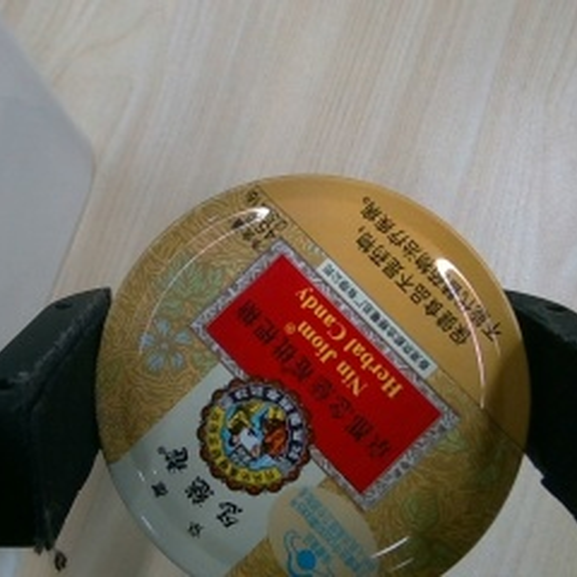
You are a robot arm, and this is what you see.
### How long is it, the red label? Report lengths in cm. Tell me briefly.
About 3.4 cm.

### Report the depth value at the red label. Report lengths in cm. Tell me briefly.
Depth: 8.0 cm.

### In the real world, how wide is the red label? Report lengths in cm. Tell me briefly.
Just about 1.4 cm.

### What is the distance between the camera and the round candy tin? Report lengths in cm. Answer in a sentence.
The camera is 7.9 cm from the round candy tin.

